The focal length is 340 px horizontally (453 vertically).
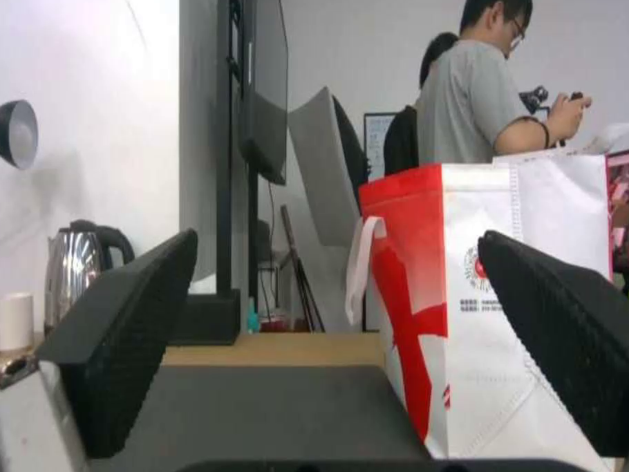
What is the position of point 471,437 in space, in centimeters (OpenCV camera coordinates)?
(18.7, 18.0, 39.5)

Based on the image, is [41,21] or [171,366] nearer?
[171,366]

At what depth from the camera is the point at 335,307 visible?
9.811ft

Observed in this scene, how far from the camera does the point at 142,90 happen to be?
960mm

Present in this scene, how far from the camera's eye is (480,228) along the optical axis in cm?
41.8

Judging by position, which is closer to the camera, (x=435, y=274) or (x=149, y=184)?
(x=435, y=274)

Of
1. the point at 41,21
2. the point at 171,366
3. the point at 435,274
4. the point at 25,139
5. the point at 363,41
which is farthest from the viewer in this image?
the point at 363,41

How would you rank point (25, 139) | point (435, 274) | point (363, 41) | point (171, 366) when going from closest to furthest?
point (435, 274), point (171, 366), point (25, 139), point (363, 41)

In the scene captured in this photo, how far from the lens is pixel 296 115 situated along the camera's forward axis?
197.3 cm

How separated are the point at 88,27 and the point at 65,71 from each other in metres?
0.117

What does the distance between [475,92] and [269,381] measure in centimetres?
88.0

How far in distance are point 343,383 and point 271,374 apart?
150 mm

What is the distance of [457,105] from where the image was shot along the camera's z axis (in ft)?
3.540

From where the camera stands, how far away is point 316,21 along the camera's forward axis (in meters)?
3.036

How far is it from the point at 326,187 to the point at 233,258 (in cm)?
85.4

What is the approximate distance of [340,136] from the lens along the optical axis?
1.797 m

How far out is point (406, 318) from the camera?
1.479 ft

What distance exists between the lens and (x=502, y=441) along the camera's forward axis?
1.272 ft

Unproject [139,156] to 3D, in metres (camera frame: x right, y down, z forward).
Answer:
(-0.503, -0.172, 0.964)

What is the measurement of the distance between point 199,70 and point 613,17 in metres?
3.442

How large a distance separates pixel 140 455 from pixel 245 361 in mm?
337

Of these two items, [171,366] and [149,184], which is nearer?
[171,366]

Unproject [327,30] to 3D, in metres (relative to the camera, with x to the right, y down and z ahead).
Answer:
(0.121, -1.387, 3.028)
